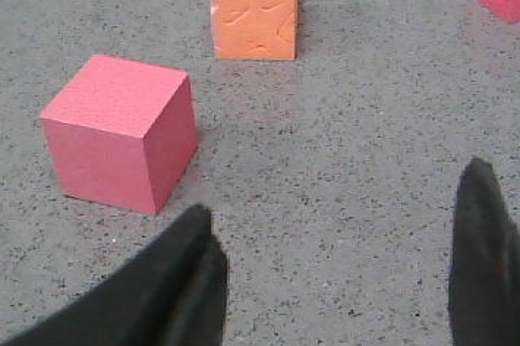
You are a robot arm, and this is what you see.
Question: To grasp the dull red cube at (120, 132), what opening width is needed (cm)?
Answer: The breadth of the dull red cube at (120, 132) is about 9.3 cm.

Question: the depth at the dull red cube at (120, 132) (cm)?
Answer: From the viewpoint of this photo, the dull red cube at (120, 132) is 37.9 cm away.

